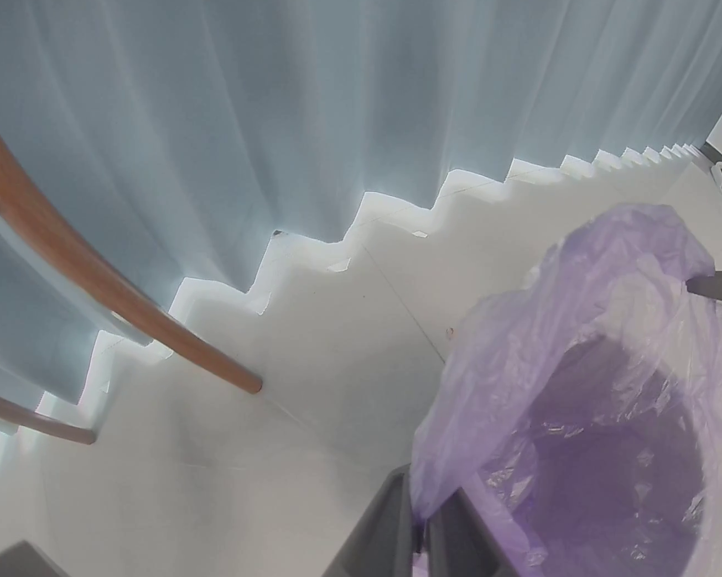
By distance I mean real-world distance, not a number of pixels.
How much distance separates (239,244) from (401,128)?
313 millimetres

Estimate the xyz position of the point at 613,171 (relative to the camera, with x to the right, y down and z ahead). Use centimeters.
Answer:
(80.5, -42.0, 68.8)

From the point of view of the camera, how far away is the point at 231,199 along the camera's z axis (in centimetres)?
39.3

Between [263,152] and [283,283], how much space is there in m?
0.220

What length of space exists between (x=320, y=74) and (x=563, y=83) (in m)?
0.527

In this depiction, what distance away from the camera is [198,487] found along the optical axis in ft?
1.078

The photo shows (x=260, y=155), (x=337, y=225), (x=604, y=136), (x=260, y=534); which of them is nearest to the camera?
(x=260, y=534)

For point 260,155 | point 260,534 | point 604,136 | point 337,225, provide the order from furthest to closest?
point 604,136, point 337,225, point 260,155, point 260,534

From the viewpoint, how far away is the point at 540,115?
0.511 m

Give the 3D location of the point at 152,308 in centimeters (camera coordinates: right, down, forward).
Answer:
(-17.2, 1.2, 21.2)

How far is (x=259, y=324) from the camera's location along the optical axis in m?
0.470

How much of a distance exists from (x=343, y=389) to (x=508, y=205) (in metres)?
0.536

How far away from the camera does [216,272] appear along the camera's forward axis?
0.443 metres

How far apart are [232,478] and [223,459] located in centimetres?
3.2

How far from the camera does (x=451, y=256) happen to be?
1.701 feet

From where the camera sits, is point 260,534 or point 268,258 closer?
point 260,534

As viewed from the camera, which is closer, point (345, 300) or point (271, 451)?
point (271, 451)

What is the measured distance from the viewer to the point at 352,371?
0.409m

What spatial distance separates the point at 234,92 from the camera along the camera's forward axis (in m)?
0.316

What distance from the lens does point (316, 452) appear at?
0.347m

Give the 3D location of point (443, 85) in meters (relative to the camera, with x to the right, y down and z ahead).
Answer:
(0.108, -0.300, 0.362)

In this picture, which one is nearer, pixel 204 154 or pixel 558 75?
pixel 204 154

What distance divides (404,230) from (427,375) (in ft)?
0.983
